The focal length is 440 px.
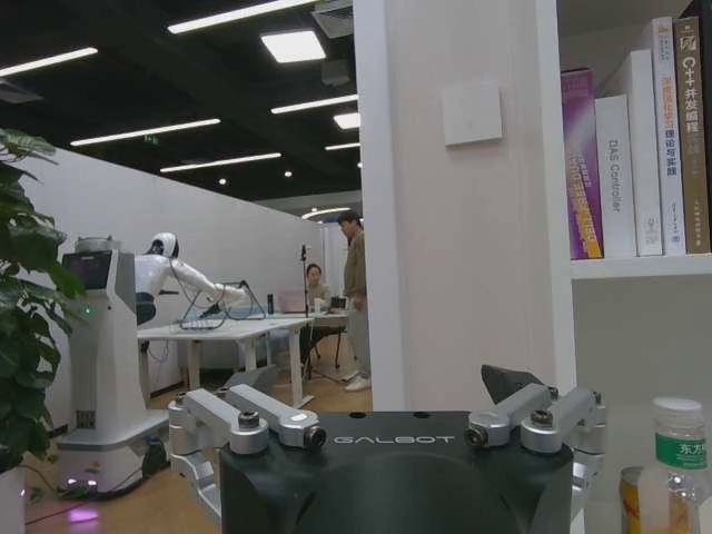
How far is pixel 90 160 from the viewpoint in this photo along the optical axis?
365.3cm

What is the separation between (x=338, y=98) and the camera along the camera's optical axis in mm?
5927

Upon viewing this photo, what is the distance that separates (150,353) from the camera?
3749 millimetres

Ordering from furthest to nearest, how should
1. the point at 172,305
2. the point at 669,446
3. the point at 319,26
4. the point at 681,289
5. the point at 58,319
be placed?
the point at 319,26, the point at 172,305, the point at 58,319, the point at 681,289, the point at 669,446

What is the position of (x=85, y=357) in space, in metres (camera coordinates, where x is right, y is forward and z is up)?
(-1.385, 2.229, -0.436)

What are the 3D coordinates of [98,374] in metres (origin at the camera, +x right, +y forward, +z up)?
(-1.308, 2.213, -0.518)

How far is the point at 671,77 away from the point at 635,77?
0.104 ft

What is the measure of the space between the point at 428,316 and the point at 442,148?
268 mm

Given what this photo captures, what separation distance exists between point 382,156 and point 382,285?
20.9 cm

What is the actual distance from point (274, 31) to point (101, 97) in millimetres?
3232

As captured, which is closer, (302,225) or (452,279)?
(452,279)

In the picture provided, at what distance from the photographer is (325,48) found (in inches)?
191.24

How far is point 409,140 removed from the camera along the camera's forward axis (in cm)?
71.0

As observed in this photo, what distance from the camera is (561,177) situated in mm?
419

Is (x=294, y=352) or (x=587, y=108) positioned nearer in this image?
(x=587, y=108)

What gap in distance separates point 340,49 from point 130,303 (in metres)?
4.239

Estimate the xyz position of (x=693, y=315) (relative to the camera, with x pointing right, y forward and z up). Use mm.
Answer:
(457, 595, -59)

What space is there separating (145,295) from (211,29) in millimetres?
3684

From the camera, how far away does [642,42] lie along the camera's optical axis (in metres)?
0.464

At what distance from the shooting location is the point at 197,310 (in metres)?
3.870

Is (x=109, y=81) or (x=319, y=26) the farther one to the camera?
(x=109, y=81)

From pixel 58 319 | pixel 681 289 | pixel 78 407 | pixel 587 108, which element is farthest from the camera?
pixel 78 407

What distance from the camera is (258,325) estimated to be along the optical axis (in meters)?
3.389
